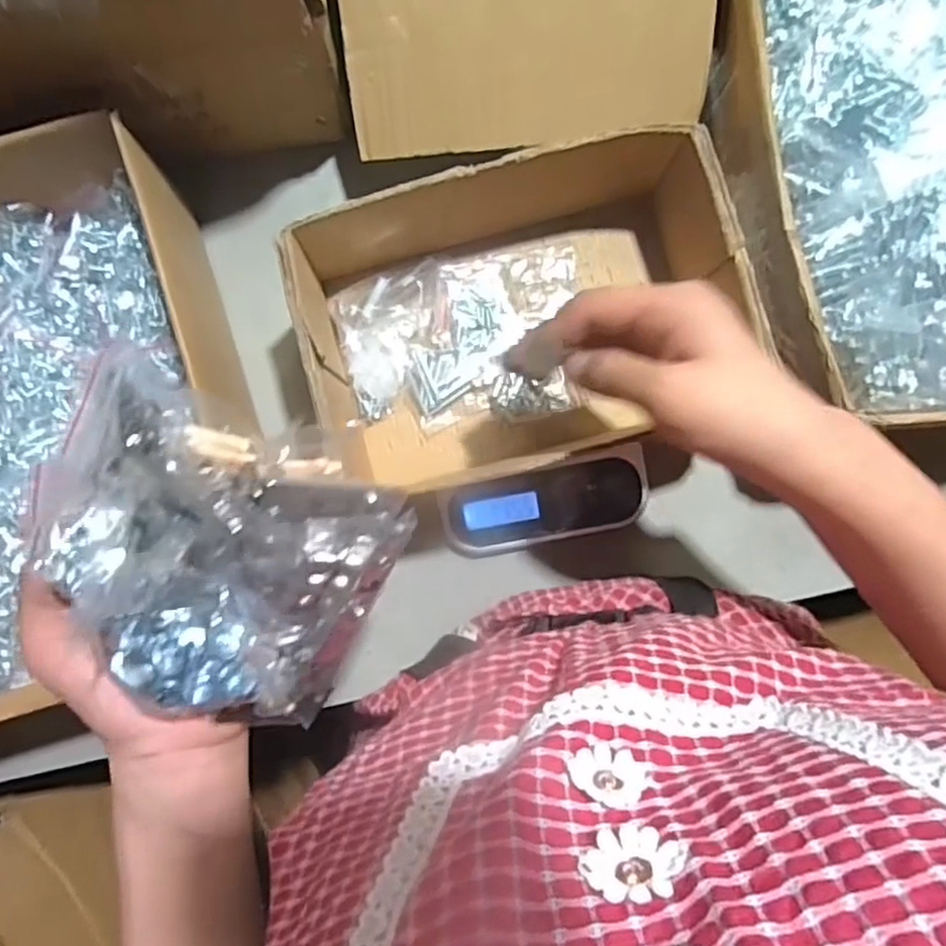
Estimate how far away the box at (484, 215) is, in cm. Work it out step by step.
Endpoints: (303, 370), (744, 247)
Physical size ≈ 28.2 cm
Apparent size = √((744 − 303)² + (370 − 247)²) = 458 px
Focal length ≈ 690 px
Distance from the camera = focal length × physical size / apparent size = 690 × 28.2 / 458 = 42.5 cm
